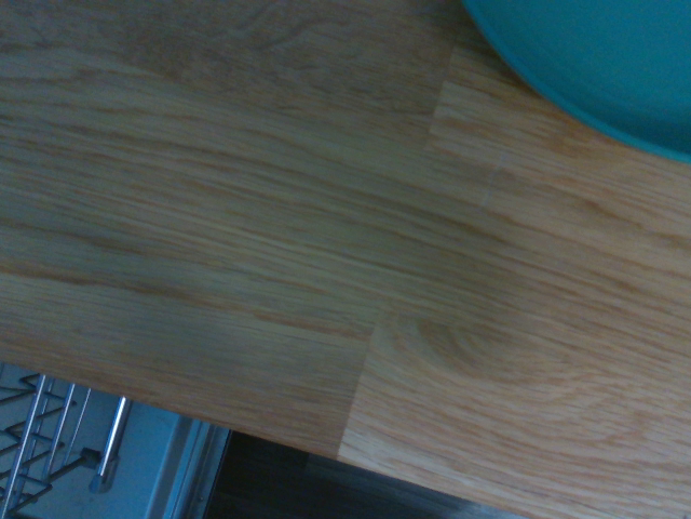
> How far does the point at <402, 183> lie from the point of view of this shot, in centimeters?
Approx. 22.0 centimeters
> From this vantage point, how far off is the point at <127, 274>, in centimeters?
Approx. 21.9 centimeters
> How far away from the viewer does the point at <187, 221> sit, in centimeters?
Approx. 22.0 centimeters
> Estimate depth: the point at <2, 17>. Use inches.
Approx. 8.7 inches
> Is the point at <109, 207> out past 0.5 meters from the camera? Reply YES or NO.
NO
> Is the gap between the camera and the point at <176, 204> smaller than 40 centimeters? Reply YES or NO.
YES
